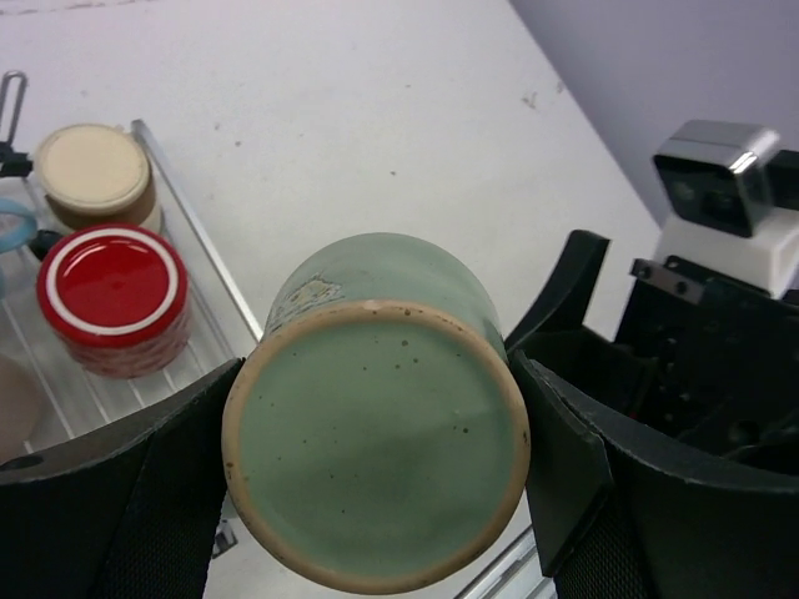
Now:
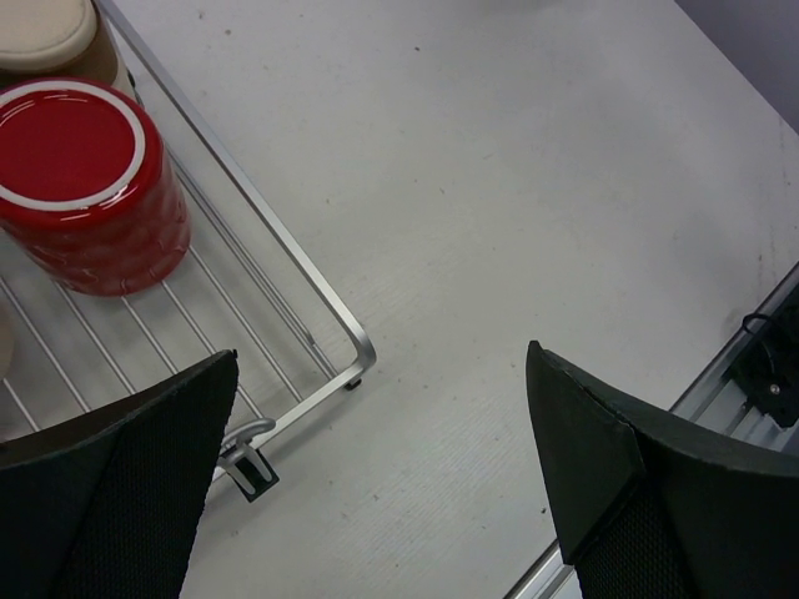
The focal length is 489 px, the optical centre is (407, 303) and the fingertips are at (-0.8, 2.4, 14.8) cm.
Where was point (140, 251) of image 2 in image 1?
[156, 354]
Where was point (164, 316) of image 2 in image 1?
[155, 389]
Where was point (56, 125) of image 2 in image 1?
[114, 264]
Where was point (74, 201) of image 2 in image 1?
[120, 327]
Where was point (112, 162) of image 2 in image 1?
[152, 298]
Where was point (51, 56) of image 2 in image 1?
[117, 205]
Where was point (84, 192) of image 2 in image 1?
[128, 320]
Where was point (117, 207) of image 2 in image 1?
[150, 331]
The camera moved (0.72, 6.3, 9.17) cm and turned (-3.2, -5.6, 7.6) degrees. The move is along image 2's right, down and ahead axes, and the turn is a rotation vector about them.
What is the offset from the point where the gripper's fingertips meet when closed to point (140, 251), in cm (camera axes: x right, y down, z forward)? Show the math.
In image 1: (156, 354)
Lens distortion: small
With the camera's turn undone = (156, 354) rotated by (3.2, 5.6, -7.6) degrees = (221, 353)
Parallax in y = 353 − 251 = 102 px
Pixels from centre = 353 − 303 = 50 px
Depth = (focal length × move down − pixels from centre × move ahead) / parallax = (489 × 6.3 − 50 × 9.17) / 102 = (3080.7 − 458.5) / 102 = 2622.2 / 102 = 25.7 cm
Right of the camera ≈ -14.2 cm
Down from the camera ≈ -2.8 cm
Offset = (right, down, depth) − fingertips = (-14.2, -2.8, 25.7) − (-0.8, 2.4, 14.8) = (-13.4, -5.2, 10.9) cm
Between the fingers? no
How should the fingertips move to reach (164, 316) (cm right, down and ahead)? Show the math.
In image 1: (155, 389)
Lens distortion: small
With the camera's turn undone = (155, 389) rotated by (3.2, 5.6, -7.6) degrees = (226, 386)
Parallax in y = 386 − 316 = 70 px
Pixels from centre = 386 − 303 = 83 px
Depth = (focal length × move down − pixels from centre × move ahead) / parallax = (489 × 6.3 − 83 × 9.17) / 70 = (3080.7 − 761.11) / 70 = 2319.59 / 70 = 33.1 cm
Right of the camera ≈ -16.6 cm
Down from the camera ≈ 0.9 cm
Offset = (right, down, depth) − fingertips = (-16.6, 0.9, 33.1) − (-0.8, 2.4, 14.8) = (-15.8, -1.5, 18.3) cm
Between the fingers? no
